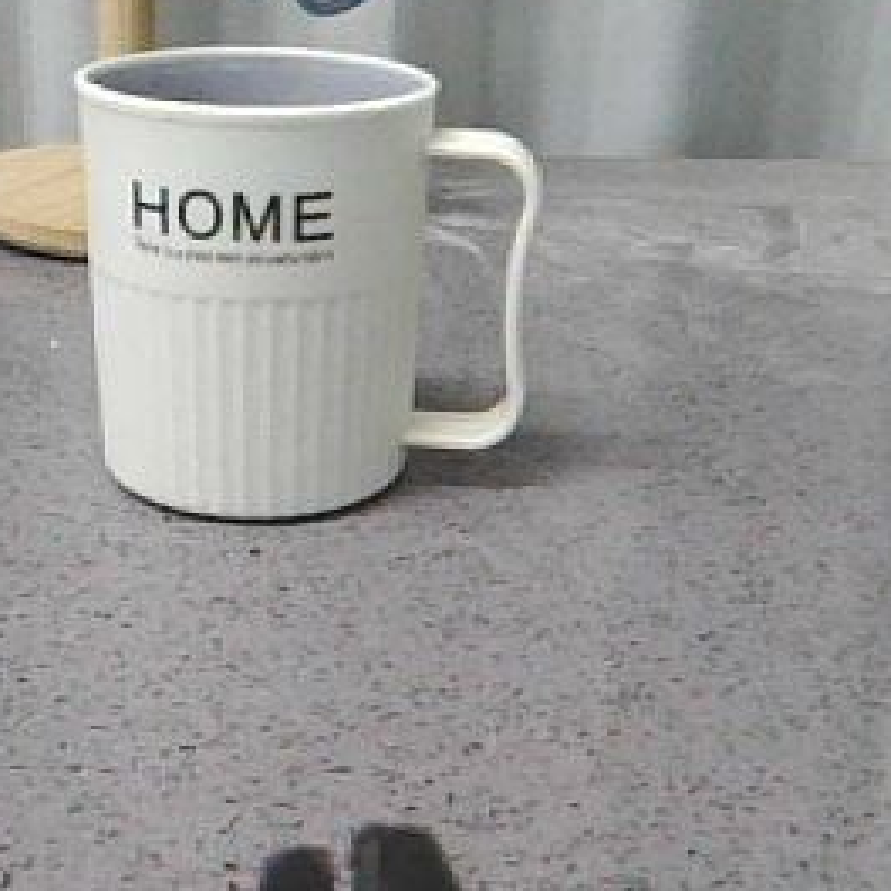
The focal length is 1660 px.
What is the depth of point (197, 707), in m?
0.317
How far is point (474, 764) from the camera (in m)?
0.302
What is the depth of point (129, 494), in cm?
40.7
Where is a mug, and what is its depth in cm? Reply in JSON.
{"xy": [254, 173], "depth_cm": 35.4}
